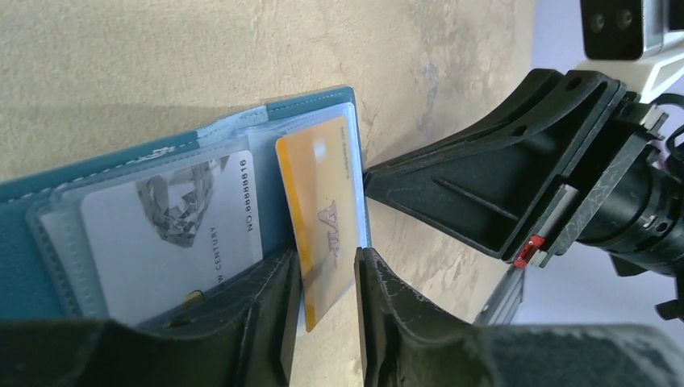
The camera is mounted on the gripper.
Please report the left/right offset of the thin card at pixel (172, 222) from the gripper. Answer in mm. From here, 45 millimeters to the left.
